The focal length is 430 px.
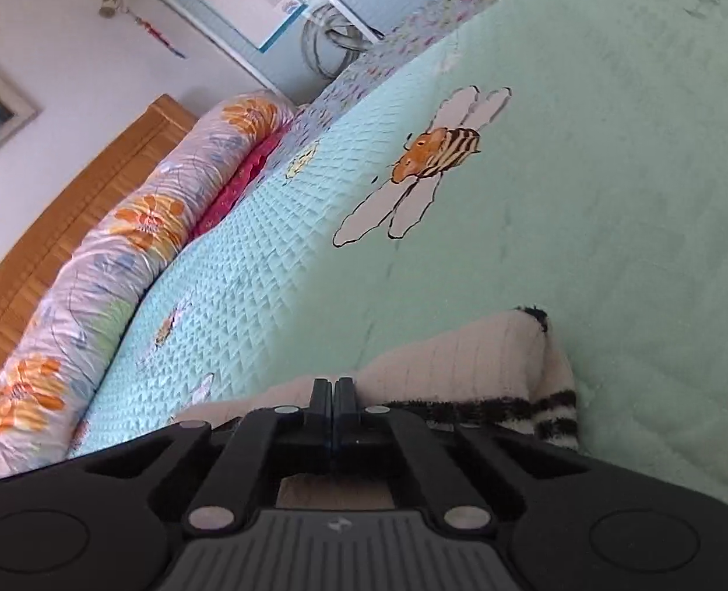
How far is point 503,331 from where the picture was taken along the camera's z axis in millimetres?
108

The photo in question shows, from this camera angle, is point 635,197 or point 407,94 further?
point 407,94

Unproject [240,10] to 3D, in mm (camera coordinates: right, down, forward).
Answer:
(-683, -1620, 2002)

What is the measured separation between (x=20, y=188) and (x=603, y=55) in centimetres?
183.2

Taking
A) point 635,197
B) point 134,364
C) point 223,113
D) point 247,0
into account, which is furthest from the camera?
point 247,0

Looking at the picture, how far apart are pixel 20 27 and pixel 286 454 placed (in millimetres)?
2437

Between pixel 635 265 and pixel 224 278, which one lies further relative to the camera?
pixel 224 278

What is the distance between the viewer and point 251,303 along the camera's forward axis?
16.06 inches

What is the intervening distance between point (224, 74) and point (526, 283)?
8.233 ft

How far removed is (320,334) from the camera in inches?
10.12

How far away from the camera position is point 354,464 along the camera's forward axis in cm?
9.0

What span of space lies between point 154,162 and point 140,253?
0.752 m

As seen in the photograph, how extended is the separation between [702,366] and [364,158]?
1.292 feet

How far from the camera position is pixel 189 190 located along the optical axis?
3.646 ft

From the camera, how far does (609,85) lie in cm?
18.5

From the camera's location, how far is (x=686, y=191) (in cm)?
11.6

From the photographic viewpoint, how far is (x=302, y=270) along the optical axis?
1.154ft

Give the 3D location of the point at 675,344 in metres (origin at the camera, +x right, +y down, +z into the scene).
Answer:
(0.085, 0.013, 0.095)

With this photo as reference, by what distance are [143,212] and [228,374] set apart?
2.870ft

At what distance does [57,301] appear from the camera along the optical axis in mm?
820

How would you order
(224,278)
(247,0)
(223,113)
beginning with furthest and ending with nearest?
(247,0)
(223,113)
(224,278)

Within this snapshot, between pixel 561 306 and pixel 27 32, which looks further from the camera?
pixel 27 32

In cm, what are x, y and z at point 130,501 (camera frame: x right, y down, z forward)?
(-3.6, 3.2, 5.5)
